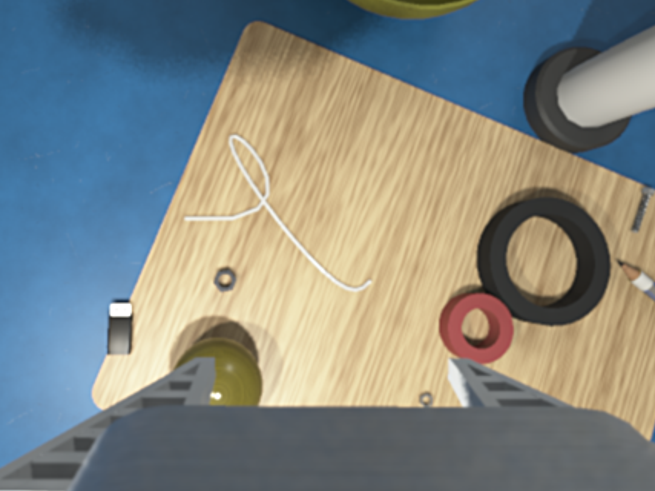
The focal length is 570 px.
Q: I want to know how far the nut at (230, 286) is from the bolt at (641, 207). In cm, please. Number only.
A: 36.1
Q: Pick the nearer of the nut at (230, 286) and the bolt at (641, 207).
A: nut
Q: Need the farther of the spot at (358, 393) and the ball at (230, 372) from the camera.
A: spot at (358, 393)
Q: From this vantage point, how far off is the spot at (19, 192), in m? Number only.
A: 0.418
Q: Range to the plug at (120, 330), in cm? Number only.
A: 42.0
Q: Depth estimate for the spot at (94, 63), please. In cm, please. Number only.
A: 43.3
